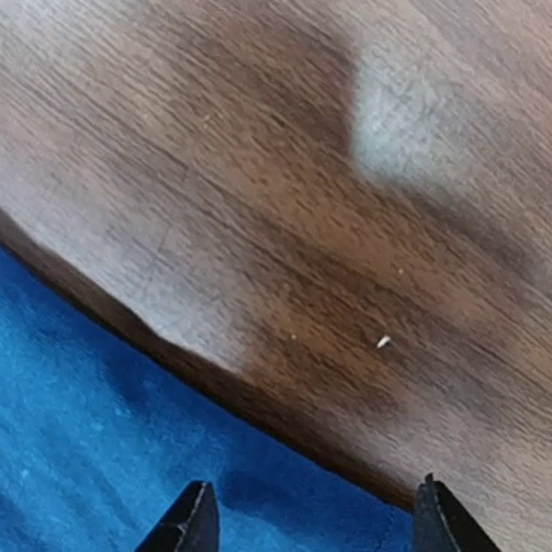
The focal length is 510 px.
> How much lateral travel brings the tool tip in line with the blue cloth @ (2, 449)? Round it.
I'd say 3 in to the left.
